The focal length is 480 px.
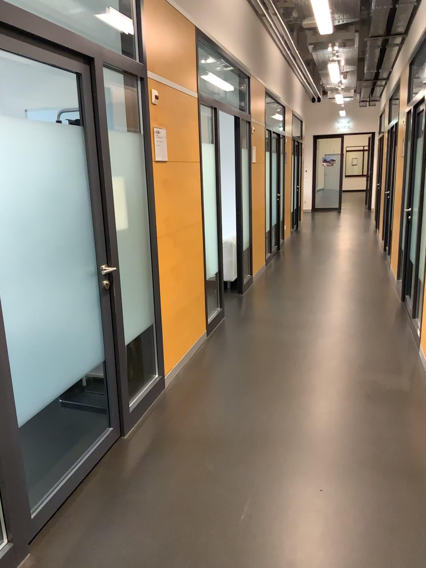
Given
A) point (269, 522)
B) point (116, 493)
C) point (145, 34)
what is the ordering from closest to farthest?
1. point (269, 522)
2. point (116, 493)
3. point (145, 34)

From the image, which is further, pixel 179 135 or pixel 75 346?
pixel 179 135

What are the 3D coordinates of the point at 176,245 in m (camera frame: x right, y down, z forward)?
(-0.28, -0.29, 3.64)

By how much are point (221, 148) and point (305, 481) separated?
3.30 meters

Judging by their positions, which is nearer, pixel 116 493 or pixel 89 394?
pixel 116 493

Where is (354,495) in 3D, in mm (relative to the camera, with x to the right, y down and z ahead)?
(663, 990, 2255)

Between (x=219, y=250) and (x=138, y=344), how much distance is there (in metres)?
1.95

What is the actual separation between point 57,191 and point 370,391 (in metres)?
2.37

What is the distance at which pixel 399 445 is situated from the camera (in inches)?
104

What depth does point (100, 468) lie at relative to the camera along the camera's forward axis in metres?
2.50

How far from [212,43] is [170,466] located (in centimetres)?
373

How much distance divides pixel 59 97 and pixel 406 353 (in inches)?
132

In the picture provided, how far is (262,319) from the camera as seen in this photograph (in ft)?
15.7

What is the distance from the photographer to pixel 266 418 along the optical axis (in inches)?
117

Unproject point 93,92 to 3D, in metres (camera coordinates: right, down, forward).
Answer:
(-0.59, -0.94, 2.33)

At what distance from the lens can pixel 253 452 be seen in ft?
8.58

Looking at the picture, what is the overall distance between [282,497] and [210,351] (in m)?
1.91

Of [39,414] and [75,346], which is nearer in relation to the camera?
[75,346]

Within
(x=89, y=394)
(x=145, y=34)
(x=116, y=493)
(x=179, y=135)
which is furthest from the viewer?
(x=179, y=135)

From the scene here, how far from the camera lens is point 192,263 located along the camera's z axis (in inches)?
155

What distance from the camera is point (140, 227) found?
3.01 m

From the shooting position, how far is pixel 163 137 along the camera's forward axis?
10.9 ft

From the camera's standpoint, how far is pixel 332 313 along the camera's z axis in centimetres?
488
